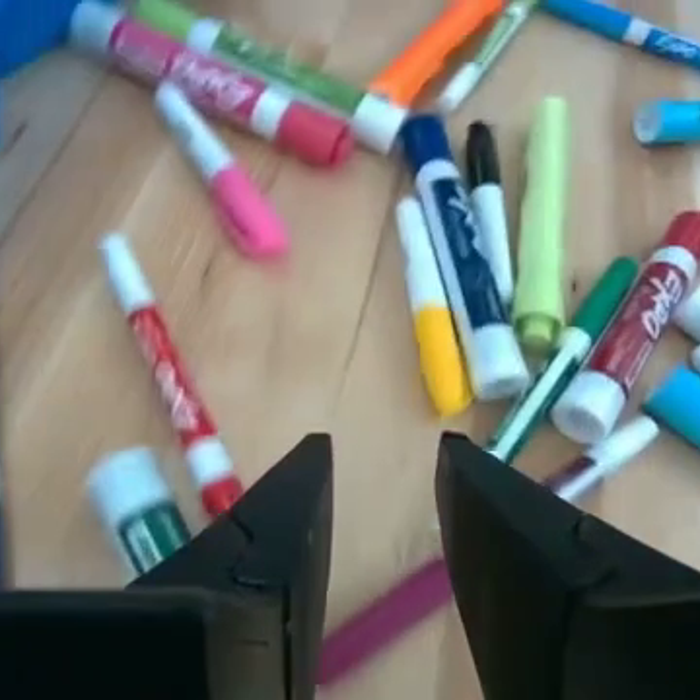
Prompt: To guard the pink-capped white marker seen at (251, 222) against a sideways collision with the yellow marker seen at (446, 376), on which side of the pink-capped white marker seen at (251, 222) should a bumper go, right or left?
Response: right

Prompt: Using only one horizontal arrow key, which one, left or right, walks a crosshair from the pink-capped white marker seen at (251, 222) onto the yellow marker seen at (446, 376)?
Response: right

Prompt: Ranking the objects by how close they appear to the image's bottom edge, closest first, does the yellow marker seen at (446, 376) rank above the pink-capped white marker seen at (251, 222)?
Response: yes

